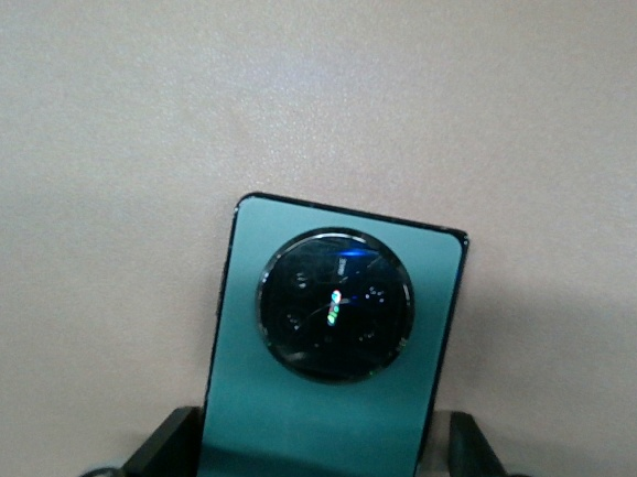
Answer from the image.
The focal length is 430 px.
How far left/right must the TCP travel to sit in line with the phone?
Right by 3 mm
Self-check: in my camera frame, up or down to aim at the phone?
Up
